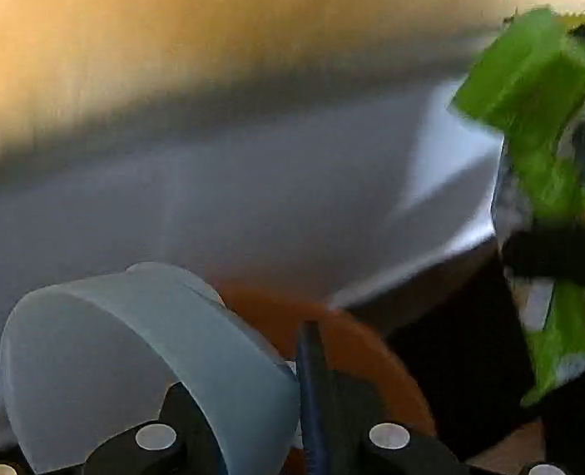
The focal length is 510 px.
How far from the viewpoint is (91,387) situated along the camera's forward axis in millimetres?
127

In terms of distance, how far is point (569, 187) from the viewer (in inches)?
5.61

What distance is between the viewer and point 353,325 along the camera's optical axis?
34.9 cm

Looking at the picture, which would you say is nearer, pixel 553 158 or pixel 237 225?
pixel 553 158

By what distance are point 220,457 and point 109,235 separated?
0.667 feet

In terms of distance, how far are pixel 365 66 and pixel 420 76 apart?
0.056 m

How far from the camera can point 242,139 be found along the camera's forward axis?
257mm

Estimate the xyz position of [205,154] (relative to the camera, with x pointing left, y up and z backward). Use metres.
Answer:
(0.044, 0.042, -0.252)

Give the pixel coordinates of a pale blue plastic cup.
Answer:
[139, 368]

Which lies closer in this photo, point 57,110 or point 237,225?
point 57,110

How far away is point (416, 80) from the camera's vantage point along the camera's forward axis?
0.837 feet

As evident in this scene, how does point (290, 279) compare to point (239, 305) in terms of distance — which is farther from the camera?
point (290, 279)

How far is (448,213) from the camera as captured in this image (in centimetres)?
54.1

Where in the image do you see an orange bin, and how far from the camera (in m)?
[355,343], 0.350 m

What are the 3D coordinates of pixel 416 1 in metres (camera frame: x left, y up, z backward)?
(-0.053, 0.098, -0.194)

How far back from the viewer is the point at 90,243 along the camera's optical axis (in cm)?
25.8

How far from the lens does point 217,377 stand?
9.7 centimetres

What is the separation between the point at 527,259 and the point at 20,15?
171 millimetres

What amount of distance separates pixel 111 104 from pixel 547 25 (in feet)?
0.449
